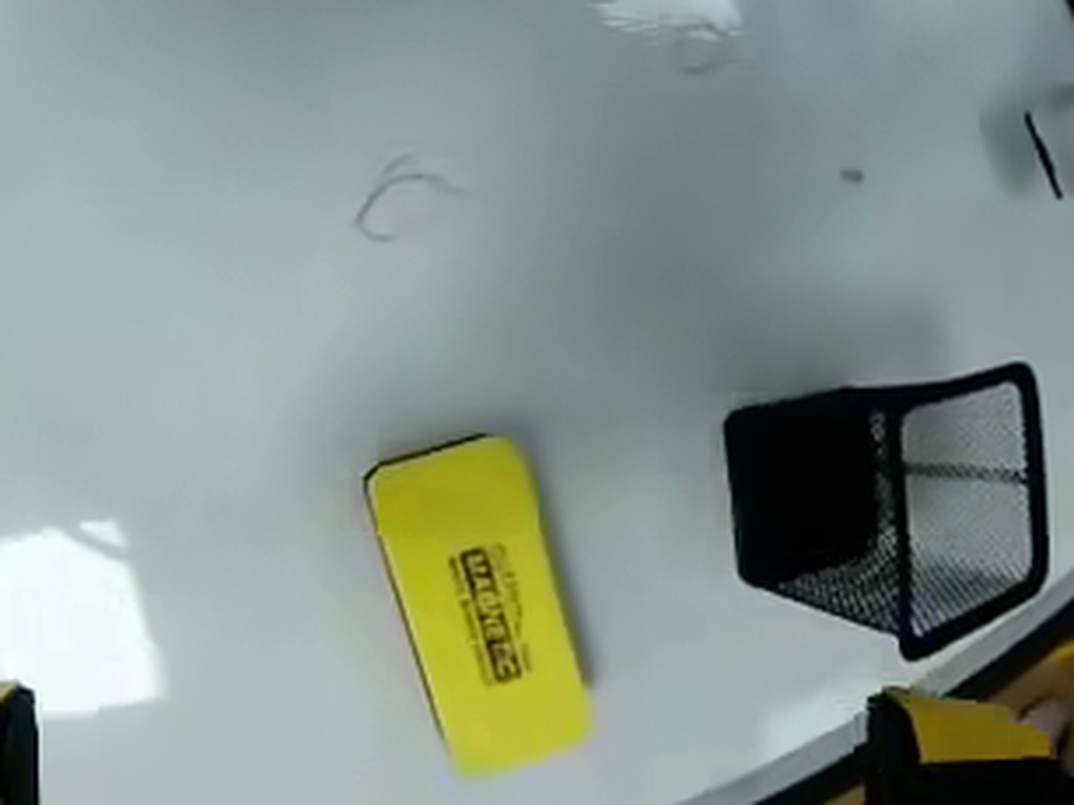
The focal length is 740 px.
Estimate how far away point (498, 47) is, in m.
0.26
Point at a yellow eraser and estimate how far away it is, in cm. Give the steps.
Location: (453, 509)
Edges: (407, 627), (555, 585)
Apparent span = sqrt((555 - 407)^2 + (627 - 585)^2) = 154 px
Actual span: about 4.9 cm
Depth = focal length * actual span / apparent span = 740 * 4.9 / 154 = 23.5 cm
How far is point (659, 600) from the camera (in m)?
0.26
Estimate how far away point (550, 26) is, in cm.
26.9
